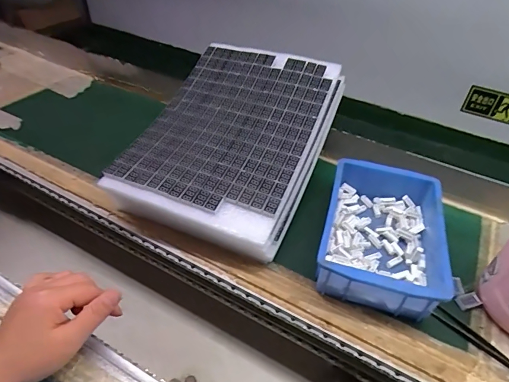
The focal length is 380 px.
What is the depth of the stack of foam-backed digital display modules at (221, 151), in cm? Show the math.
Edge pixels: (255, 48), (186, 233)
Physical size ≈ 27.7 cm
Size in pixels = √((255 - 186)² + (233 - 48)²) = 197 px
Distance = focal length · physical size / size in pixels = 380 · 27.7 / 197 = 53.4 cm
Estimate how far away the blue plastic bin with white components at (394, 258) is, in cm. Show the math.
Edge pixels: (386, 166), (386, 312)
Physical size ≈ 17.7 cm
Size in pixels = 312 - 166 = 146 px
Distance = focal length · physical size / size in pixels = 380 · 17.7 / 146 = 46.1 cm
